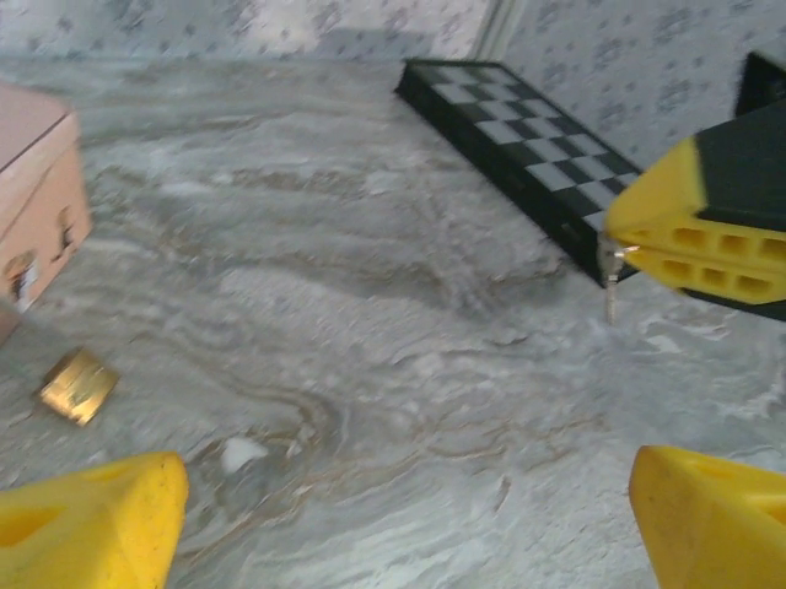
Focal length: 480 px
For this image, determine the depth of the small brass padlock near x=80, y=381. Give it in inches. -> The depth of the small brass padlock near x=80, y=381 is 9.0 inches.
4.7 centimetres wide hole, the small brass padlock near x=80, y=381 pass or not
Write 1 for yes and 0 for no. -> 1
